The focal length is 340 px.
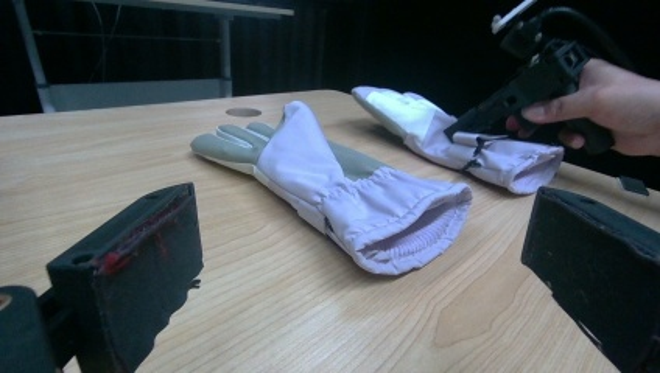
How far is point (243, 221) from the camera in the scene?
23.7 cm

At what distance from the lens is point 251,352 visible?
147mm

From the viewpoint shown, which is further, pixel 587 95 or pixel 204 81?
pixel 204 81

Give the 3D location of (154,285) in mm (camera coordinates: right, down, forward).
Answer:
(-37, 21, 70)

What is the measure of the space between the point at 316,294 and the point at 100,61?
180.8 centimetres

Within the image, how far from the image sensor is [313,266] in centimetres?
20.2

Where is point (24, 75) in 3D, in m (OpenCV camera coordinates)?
(-1.205, -0.440, 1.321)

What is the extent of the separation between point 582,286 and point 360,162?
21.9cm

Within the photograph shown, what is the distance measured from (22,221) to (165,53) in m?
1.76

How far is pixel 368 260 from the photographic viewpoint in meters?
0.19

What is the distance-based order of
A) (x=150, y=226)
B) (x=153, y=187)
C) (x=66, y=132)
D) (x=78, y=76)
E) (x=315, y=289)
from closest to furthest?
(x=150, y=226)
(x=315, y=289)
(x=153, y=187)
(x=66, y=132)
(x=78, y=76)

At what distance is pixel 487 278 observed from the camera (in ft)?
0.68

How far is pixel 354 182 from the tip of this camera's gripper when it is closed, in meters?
0.12

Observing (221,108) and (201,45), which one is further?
(201,45)

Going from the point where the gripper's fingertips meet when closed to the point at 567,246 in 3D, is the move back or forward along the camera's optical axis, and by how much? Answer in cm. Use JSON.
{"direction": "back", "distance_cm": 3.5}

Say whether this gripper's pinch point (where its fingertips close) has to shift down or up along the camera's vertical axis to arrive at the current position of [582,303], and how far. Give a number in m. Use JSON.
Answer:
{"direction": "down", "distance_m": 0.019}

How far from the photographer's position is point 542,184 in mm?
339

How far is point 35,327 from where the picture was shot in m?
0.05

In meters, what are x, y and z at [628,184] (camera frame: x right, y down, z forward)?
(0.322, -0.003, 0.362)

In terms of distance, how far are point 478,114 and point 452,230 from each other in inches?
6.75

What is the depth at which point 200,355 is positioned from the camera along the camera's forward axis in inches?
5.63

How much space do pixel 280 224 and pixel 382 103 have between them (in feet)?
0.77

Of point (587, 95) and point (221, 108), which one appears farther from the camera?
point (221, 108)

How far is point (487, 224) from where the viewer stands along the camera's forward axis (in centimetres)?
26.6

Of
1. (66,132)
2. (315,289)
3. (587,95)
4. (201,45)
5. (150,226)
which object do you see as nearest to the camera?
(150,226)

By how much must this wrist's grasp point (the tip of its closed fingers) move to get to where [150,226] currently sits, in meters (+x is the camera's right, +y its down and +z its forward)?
(-0.046, 0.001, -0.045)

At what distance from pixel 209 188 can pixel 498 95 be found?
28.3 cm
